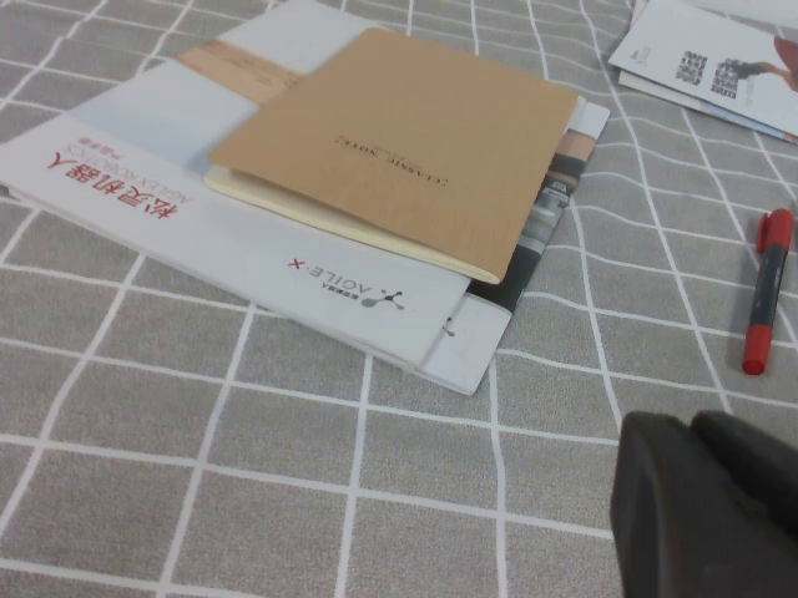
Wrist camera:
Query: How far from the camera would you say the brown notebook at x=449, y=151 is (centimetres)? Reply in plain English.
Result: The camera's distance to the brown notebook at x=449, y=151 comes out to 38.2 cm.
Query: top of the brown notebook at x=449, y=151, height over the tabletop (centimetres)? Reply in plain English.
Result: Measured up from the tabletop, the highest point of the brown notebook at x=449, y=151 is at 1.8 cm.
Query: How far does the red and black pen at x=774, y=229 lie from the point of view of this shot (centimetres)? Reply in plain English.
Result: In camera coordinates, the red and black pen at x=774, y=229 has a depth of 39.4 cm.
